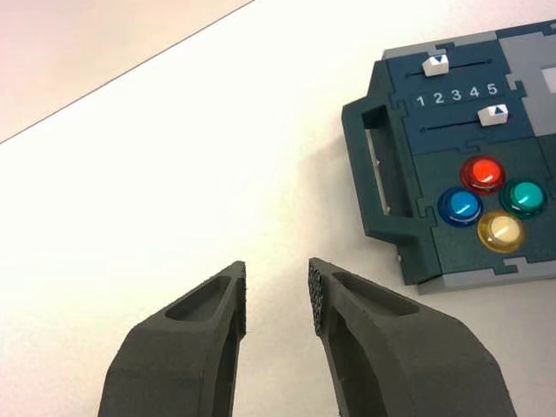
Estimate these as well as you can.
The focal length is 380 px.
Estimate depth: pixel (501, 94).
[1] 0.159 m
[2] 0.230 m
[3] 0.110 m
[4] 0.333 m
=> 4
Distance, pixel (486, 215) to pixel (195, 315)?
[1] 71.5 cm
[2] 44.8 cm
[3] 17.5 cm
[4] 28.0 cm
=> 4
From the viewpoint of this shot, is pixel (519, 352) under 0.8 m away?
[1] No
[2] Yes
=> 2
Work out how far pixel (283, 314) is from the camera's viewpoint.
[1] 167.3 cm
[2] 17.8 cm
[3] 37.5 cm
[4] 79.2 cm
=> 3
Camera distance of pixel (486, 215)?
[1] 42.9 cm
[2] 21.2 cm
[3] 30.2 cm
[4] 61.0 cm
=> 3
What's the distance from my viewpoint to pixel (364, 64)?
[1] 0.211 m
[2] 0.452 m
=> 2
